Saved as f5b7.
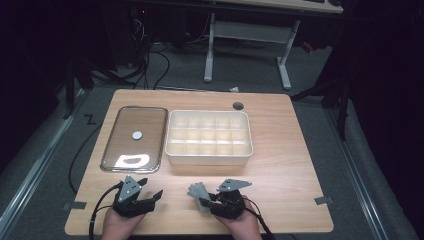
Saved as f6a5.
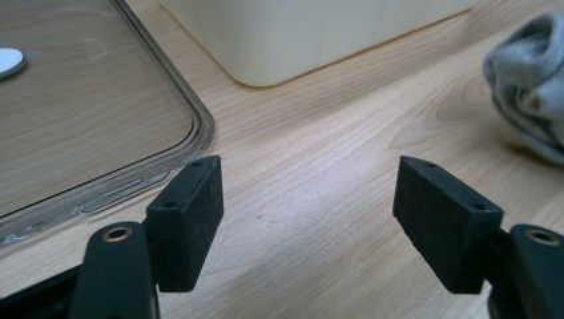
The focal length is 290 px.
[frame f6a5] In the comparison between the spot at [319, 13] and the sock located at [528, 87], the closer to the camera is the sock located at [528, 87].
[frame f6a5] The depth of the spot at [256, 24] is 16 cm.
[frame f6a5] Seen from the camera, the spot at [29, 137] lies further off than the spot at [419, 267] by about 4 cm.
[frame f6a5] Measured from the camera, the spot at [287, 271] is 12 cm away.
